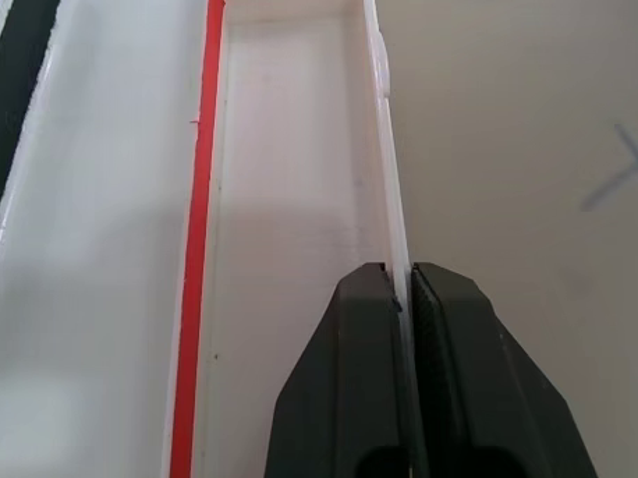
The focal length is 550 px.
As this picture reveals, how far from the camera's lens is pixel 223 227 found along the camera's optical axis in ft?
0.39

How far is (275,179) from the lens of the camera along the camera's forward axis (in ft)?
0.41

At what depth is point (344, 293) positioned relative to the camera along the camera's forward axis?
0.08m

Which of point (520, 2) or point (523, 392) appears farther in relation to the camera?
point (520, 2)

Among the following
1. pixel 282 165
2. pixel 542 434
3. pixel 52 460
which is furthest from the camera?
pixel 282 165

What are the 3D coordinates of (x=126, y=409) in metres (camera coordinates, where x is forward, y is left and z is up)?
(0.102, 0.035, -0.031)

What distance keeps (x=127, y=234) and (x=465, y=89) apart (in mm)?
84

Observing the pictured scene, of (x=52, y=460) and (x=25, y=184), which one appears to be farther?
(x=25, y=184)

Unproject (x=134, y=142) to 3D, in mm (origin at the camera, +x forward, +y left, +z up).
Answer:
(134, 43, 23)

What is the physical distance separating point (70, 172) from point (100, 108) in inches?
0.77

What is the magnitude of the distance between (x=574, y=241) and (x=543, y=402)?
2.15 inches

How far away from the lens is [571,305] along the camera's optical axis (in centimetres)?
10.0

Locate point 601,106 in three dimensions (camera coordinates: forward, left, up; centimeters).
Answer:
(12.3, -6.6, 3.1)

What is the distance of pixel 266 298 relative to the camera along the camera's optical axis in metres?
0.11

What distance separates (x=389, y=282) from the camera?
3.71 inches

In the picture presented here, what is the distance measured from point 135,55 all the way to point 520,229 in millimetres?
107

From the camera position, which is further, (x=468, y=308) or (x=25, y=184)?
(x=25, y=184)

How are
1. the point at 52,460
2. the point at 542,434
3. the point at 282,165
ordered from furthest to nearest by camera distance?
1. the point at 282,165
2. the point at 52,460
3. the point at 542,434

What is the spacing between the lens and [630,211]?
10.9cm

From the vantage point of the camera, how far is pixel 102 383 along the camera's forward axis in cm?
10.4

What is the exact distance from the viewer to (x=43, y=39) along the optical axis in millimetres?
149

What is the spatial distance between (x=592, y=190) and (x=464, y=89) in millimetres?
38
